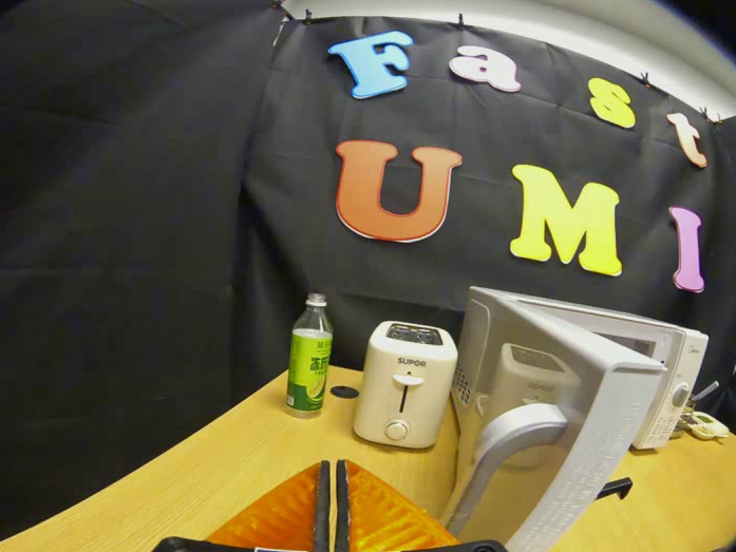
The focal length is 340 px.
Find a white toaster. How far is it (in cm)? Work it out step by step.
Location: (411, 349)
Edge pixels: (363, 376), (449, 393)
Span in the image = √((449 − 363)² + (393 − 376)²) = 88 px
Physical span ≈ 11.0 cm
Distance from the camera = focal length × physical span ÷ span in the image = 340 × 11.0 ÷ 88 = 42.5 cm
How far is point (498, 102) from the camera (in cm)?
70.6
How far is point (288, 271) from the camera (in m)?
0.79
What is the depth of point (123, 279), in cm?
54.8
